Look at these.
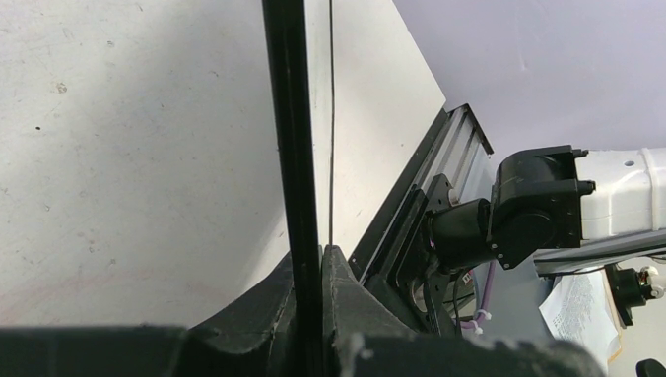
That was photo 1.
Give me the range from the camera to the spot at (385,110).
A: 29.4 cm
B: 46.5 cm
B
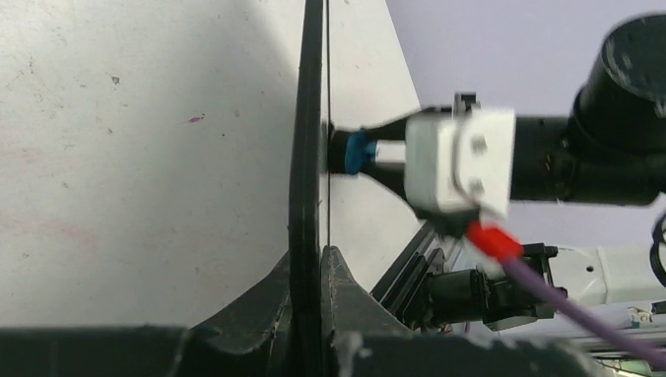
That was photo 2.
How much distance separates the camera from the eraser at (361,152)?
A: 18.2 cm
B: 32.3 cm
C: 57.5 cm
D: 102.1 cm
B
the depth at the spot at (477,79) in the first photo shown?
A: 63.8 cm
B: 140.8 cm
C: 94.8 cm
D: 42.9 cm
A
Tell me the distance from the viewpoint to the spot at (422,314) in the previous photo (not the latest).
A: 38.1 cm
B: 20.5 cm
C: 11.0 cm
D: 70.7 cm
A
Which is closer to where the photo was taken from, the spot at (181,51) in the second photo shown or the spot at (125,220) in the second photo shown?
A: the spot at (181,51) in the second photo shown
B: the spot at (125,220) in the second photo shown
B
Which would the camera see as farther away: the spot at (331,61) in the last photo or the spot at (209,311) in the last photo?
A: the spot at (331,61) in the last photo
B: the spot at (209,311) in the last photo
A
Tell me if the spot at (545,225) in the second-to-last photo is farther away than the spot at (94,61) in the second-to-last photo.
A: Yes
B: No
A
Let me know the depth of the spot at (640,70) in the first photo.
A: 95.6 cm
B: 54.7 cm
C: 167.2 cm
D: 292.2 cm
B
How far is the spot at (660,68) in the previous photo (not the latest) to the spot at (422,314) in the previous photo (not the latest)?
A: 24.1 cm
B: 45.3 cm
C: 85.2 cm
B
